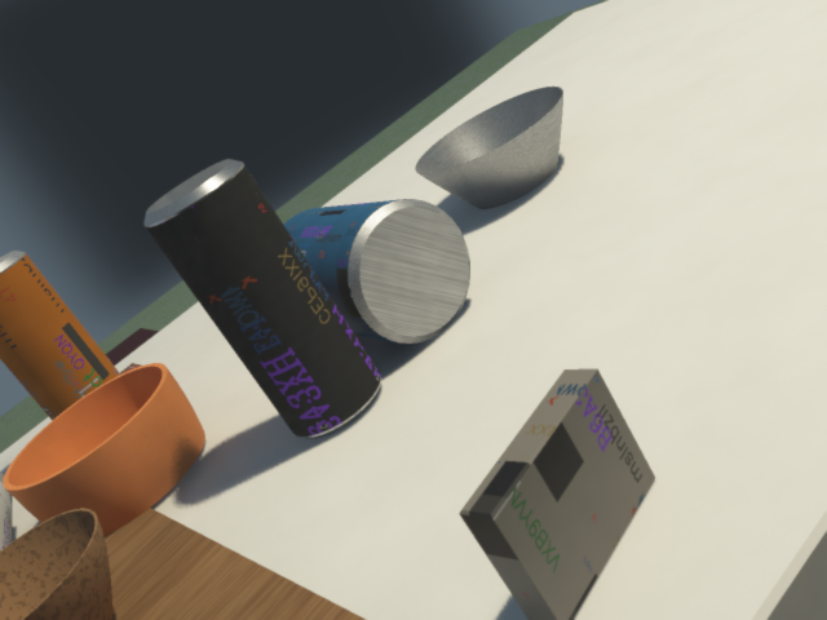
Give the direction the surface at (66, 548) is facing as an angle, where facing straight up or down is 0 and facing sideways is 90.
about 64°
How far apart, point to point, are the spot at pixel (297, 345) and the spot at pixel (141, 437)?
about 4.3 inches
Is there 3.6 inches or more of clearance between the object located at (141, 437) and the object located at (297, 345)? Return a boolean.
false
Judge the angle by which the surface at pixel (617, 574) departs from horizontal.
about 0°
